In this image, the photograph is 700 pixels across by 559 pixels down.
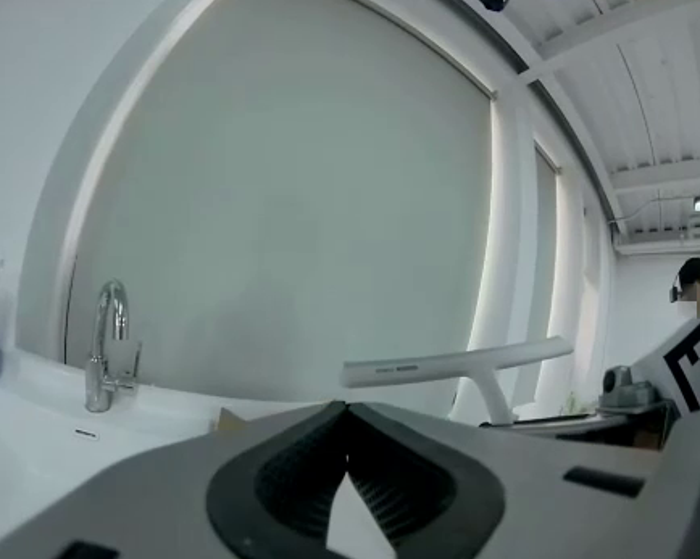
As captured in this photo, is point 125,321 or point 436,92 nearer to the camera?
point 125,321

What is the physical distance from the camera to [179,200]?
536mm

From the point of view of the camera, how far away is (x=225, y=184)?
58.3 centimetres

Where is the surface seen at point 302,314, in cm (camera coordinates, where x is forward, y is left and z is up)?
(68.0, 13.6, -10.1)

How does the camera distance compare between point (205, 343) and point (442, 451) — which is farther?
point (205, 343)

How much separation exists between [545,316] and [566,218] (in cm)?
63.5

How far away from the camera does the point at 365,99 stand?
29.17 inches

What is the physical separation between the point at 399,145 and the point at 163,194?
75.1 cm

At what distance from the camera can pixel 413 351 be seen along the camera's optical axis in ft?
2.764

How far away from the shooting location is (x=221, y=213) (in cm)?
58.4

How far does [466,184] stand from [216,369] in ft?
3.704

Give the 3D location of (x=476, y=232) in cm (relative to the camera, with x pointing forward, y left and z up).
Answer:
(96.4, -53.9, 20.3)

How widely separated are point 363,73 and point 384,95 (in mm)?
114

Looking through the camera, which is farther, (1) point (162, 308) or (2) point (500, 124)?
(2) point (500, 124)

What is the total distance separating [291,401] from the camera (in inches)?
26.45

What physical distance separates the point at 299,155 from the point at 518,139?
0.966m

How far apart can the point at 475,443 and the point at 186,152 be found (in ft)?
2.542

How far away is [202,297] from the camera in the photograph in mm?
571

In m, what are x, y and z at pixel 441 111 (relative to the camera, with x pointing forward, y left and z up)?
(0.881, -0.383, 0.710)

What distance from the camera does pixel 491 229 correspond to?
0.948 metres

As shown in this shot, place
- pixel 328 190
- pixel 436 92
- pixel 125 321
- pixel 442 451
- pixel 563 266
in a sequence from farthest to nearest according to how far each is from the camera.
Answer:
pixel 563 266, pixel 436 92, pixel 328 190, pixel 125 321, pixel 442 451

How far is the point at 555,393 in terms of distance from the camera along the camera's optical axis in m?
1.081

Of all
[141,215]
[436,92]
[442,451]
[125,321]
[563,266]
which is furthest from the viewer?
[563,266]
